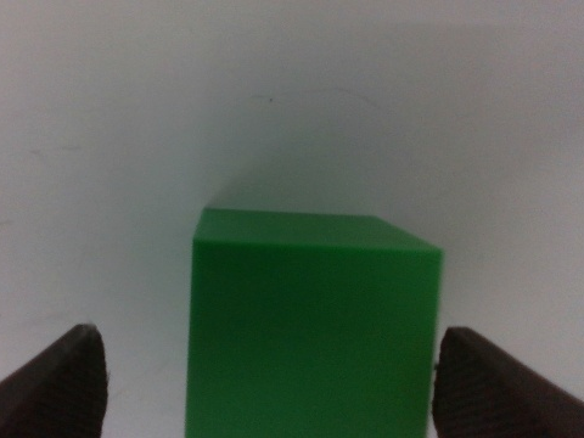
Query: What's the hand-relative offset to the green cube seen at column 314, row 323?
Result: right by 0.9 cm; up by 1.1 cm; back by 0.2 cm
